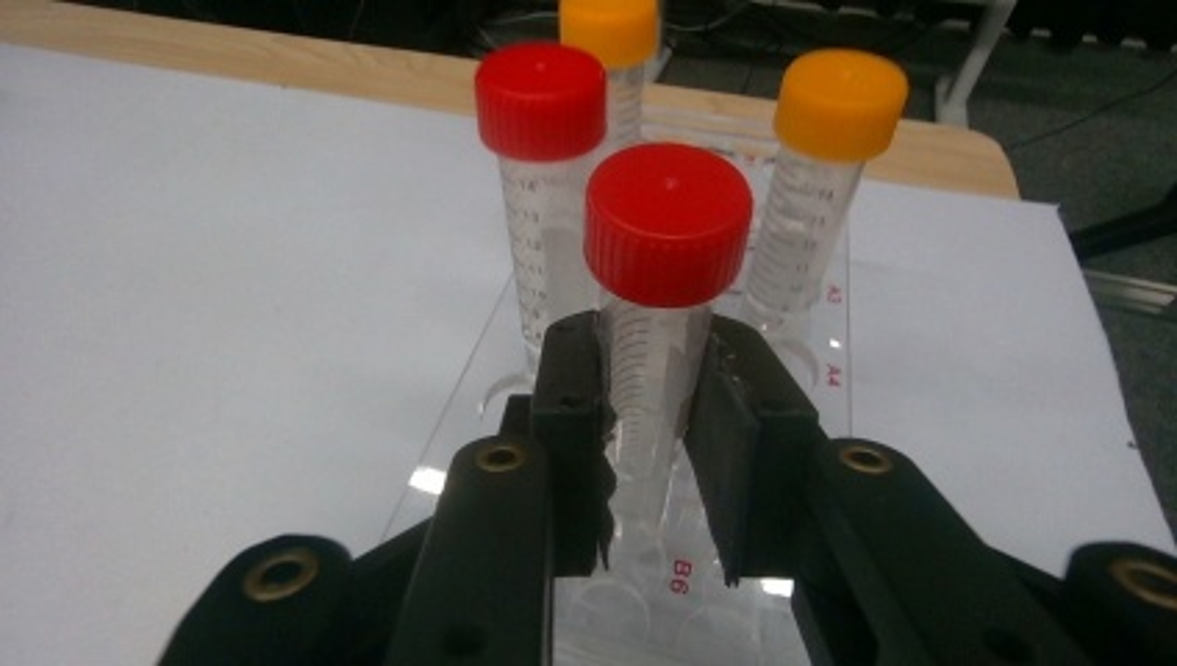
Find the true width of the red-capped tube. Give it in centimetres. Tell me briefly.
Around 1.6 centimeters, I'd say.
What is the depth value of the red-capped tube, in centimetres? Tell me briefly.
Somewhere near 6.0 centimeters.
